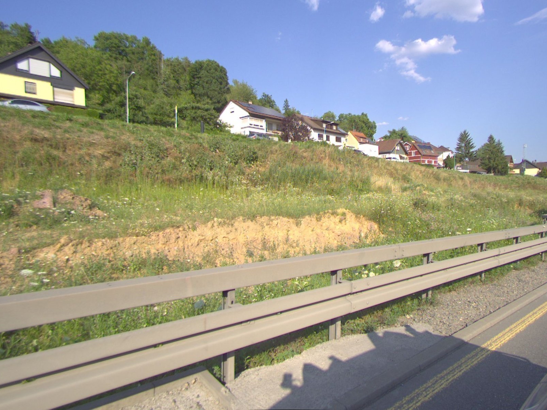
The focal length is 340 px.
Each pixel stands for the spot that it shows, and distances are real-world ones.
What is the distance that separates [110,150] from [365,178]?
2278 cm

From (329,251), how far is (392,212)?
3.98 meters

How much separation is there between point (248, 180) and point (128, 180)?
25.3 ft

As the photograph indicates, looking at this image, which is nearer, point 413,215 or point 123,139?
point 413,215

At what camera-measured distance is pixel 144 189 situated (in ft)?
60.8

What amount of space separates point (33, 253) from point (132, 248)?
1.77m

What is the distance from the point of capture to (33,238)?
782cm

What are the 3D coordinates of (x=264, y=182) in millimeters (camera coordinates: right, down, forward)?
(-647, -1516, 24184)

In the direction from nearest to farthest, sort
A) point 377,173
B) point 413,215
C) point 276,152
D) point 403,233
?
point 403,233 → point 413,215 → point 276,152 → point 377,173

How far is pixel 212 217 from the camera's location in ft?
32.8

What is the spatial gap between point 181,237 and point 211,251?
0.81m

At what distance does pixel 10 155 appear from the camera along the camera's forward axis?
55.3 feet

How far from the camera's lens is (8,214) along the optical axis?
9183 mm

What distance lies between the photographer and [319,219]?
11632 mm

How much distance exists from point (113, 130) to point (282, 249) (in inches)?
802

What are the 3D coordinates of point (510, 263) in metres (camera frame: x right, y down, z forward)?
(5.16, 1.22, 7.16)

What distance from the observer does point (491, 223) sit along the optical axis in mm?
14394

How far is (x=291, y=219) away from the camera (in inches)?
429

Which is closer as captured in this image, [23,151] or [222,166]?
[23,151]

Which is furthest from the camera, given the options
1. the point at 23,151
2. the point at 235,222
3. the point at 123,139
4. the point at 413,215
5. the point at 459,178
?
the point at 459,178

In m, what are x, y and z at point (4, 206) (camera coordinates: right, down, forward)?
(-7.00, 0.03, 9.22)

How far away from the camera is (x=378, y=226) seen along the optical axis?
39.0ft
